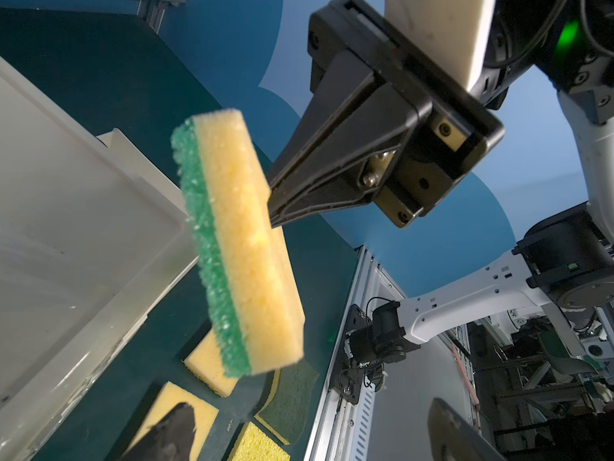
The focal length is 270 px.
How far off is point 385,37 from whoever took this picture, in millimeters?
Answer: 131 mm
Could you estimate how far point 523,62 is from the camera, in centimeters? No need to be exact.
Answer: 17 cm
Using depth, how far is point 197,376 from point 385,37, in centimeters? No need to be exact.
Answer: 36 cm
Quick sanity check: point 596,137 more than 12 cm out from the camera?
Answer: Yep
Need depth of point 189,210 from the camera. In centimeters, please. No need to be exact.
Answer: 8 cm
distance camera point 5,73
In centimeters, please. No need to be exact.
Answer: 15 cm
